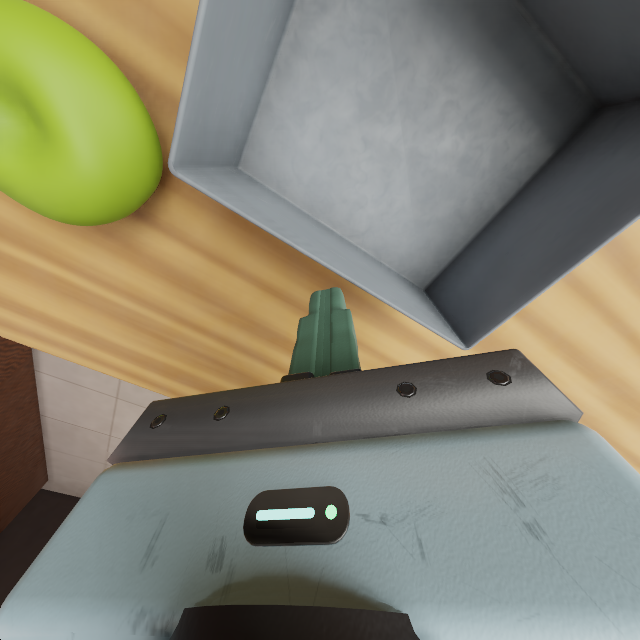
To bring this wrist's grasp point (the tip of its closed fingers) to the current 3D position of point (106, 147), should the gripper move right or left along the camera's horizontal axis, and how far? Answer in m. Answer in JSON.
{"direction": "left", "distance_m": 0.143}

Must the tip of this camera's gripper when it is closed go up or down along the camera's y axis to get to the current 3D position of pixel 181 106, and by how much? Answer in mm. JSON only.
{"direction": "up", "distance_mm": 83}

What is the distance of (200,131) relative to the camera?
0.403 feet

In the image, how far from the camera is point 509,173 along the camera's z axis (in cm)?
19.2

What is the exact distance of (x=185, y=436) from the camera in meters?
0.062

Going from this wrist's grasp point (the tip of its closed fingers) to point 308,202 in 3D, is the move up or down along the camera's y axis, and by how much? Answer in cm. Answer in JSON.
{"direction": "up", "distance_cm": 9.4}

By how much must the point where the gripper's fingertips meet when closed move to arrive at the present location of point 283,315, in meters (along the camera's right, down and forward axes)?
(-0.050, 0.006, 0.128)

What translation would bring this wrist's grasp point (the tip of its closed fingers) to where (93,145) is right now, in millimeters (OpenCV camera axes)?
(-147, -97, -8)

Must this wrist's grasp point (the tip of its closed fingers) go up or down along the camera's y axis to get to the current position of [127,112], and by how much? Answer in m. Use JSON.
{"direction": "up", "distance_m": 0.123}

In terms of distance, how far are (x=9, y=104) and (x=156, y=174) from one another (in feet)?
0.236

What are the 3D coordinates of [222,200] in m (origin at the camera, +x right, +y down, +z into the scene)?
(-0.052, -0.064, 0.123)

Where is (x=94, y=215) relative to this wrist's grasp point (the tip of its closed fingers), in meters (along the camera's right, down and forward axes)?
(-0.169, -0.064, 0.016)

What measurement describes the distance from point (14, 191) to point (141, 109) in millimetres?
97

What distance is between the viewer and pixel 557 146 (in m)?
0.181

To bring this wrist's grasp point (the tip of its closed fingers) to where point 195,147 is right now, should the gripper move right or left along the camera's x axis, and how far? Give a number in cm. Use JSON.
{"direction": "left", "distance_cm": 7.3}

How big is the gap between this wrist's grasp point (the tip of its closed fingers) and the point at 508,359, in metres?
0.106

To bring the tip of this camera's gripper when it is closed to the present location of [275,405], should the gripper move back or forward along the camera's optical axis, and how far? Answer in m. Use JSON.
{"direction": "back", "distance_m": 0.089}

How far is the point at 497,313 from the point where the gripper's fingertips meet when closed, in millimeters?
120

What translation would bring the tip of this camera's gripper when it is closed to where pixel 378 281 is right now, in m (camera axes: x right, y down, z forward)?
(0.038, -0.017, 0.023)

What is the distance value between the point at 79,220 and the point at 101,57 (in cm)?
10.1
